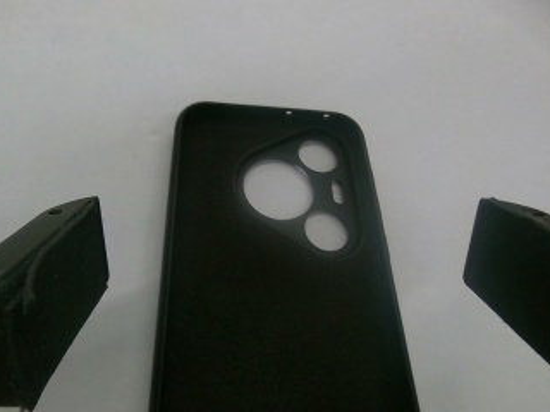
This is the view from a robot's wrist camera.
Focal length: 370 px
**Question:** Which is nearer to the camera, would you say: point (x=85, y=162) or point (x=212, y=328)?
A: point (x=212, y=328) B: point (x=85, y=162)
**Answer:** A

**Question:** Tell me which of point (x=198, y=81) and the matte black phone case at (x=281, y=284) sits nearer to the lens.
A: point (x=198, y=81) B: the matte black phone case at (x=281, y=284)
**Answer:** B

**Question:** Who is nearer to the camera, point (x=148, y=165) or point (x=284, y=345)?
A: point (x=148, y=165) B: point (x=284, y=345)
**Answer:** B

